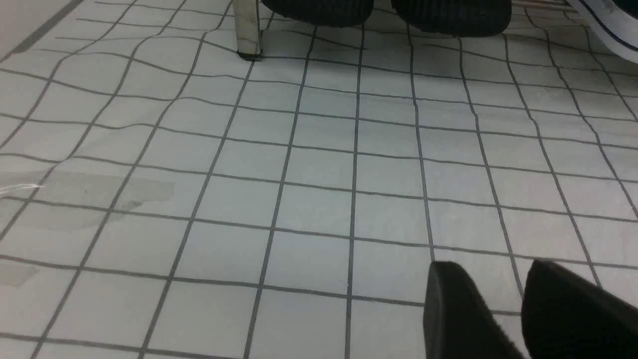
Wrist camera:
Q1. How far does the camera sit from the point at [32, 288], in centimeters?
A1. 22.7 cm

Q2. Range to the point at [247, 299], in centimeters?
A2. 23.1 cm

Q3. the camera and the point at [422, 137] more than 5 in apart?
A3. Yep

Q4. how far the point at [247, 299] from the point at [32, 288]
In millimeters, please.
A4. 108 mm

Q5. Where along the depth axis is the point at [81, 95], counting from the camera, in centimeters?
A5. 34.0 cm

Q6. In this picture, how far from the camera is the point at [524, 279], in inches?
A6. 10.0 in

